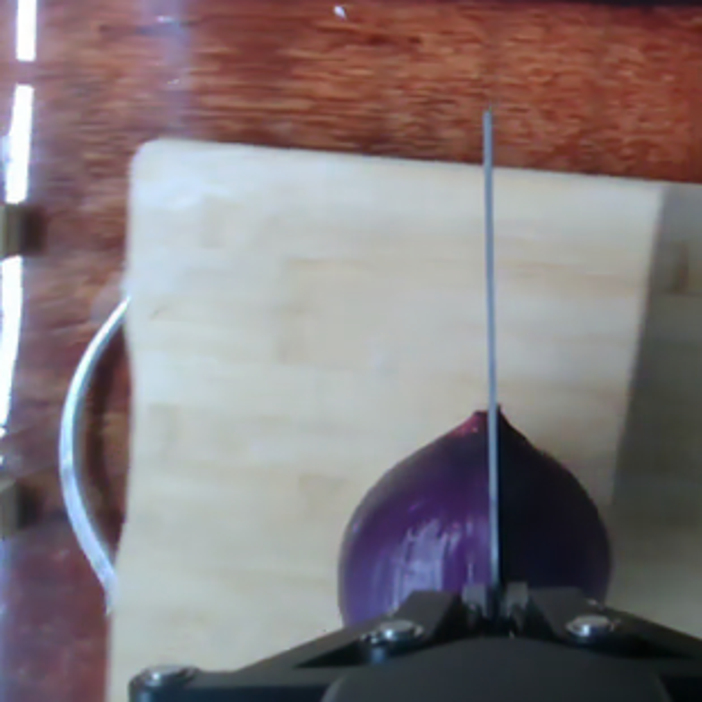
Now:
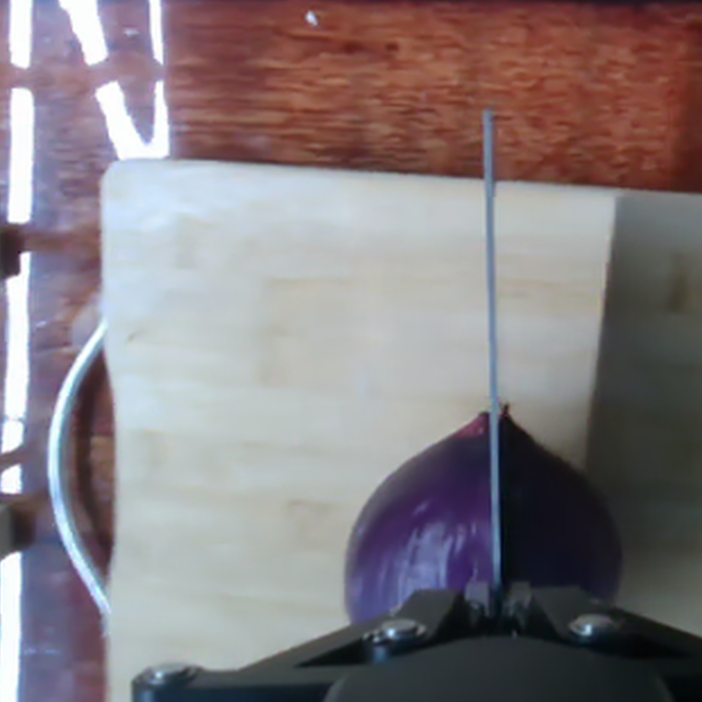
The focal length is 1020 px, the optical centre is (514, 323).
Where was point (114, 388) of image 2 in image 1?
[134, 363]
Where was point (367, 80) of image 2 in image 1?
[391, 71]
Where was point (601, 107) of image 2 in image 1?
[610, 102]
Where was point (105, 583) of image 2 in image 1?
[113, 559]
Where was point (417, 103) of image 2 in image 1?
[438, 94]
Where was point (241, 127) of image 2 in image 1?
[266, 113]
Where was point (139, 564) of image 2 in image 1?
[148, 540]
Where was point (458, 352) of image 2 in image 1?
[471, 330]
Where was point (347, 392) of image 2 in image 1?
[363, 368]
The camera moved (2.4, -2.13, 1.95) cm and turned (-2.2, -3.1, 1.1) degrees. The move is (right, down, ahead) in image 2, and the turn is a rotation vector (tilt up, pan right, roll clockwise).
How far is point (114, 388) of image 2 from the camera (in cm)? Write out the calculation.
In image 1: (134, 363)
Lens distortion: small
Corrected for the turn = (134, 363) rotated by (2.2, 3.1, -1.1) degrees = (196, 330)
Parallax in x = 196 - 114 = 82 px
Pixels from centre = 196 - 514 = -318 px
Depth = (focal length × move right - pixels from centre × move ahead) / parallax = (1020 × 2.4 - (-318) × 1.95) / 82 = (2448 - (-620.1)) / 82 = 3068.1 / 82 = 37.4 cm
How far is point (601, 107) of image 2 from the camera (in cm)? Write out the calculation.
In image 1: (610, 102)
Lens distortion: small
Corrected for the turn = (610, 102) rotated by (2.2, 3.1, -1.1) degrees = (662, 57)
Parallax in x = 662 - 601 = 61 px
Pixels from centre = 662 - 514 = 148 px
Depth = (focal length × move right - pixels from centre × move ahead) / parallax = (1020 × 2.4 - 148 × 1.95) / 61 = (2448 - 288.6) / 61 = 2159.4 / 61 = 35.4 cm
